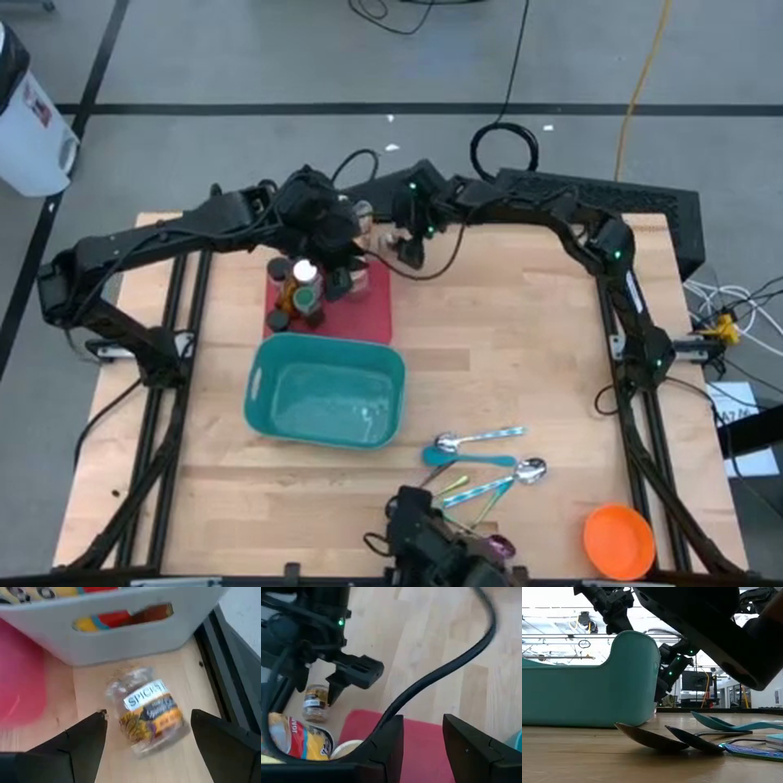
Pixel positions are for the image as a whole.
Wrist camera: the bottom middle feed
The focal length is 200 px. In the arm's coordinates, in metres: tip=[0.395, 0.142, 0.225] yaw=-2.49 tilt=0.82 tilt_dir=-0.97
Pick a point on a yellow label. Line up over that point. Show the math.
Yellow label: pixel (317, 747)
Where the gripper would land: (404, 763)
Offset right in the picture ≈ -0.094 m
Offset up in the picture ≈ 0.002 m
Picture right, in the arm's axes = (cos(yaw), sin(yaw)) = (cos(-2.49), sin(-2.49)) = (-0.795, -0.606)
Picture up, in the arm's axes = (-sin(yaw), cos(yaw)) = (0.606, -0.795)
Move = offset right × picture right + offset up × picture up = -0.094 × (-0.795, -0.606) + 0.002 × (0.606, -0.795) = (0.076, 0.055) m
Goal = tip + move = (0.395, 0.142) + (0.076, 0.055) = (0.471, 0.197) m
Length of the move = √(0.076² + 0.055²) = 0.094 m
Already lined up (within 0.02 m)? 0.094 ≥ 0.02, so no
